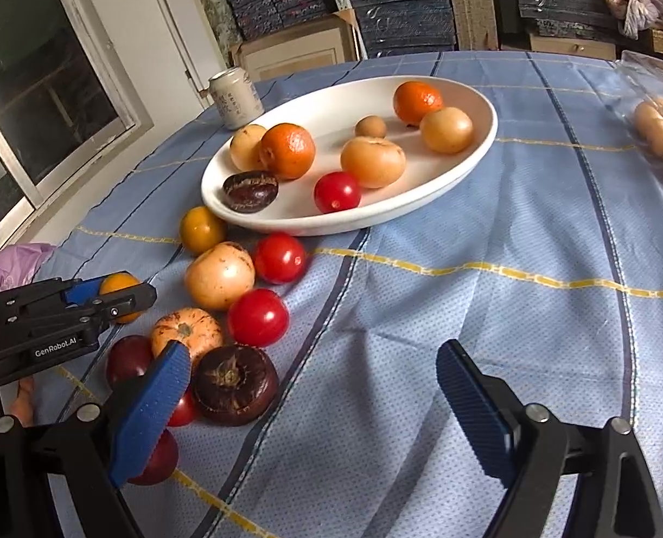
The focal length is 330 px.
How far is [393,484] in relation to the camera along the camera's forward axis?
0.11 m

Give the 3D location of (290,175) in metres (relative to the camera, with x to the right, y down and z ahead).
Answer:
(-0.033, -0.076, 0.262)

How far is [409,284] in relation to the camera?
0.18 meters

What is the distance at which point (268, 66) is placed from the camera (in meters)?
1.30

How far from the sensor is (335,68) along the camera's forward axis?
1.917 ft

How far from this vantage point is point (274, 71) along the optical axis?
4.289ft

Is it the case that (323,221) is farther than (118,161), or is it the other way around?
(118,161)

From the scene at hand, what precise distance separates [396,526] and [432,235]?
16.1 cm

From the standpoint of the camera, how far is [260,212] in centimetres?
25.0

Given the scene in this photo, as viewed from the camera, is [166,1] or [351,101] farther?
[166,1]

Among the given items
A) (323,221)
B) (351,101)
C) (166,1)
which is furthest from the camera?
(166,1)

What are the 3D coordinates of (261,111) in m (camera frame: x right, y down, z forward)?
(-0.104, -0.240, 0.460)

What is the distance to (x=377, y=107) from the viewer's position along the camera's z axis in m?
0.33

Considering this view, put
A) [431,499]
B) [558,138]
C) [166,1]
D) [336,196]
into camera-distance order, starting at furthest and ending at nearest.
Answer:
1. [166,1]
2. [558,138]
3. [336,196]
4. [431,499]

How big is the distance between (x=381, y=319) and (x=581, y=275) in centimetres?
11.6

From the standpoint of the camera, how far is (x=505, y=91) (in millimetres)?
324

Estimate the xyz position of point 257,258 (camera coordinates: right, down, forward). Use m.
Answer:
(-0.044, -0.006, 0.196)

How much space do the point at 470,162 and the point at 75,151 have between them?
1450 millimetres

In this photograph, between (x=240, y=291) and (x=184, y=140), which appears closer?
(x=240, y=291)

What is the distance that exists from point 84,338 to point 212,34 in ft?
5.54

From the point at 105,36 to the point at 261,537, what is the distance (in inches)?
62.62

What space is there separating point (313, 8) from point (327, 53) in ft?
0.89

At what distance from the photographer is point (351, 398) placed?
0.474 ft
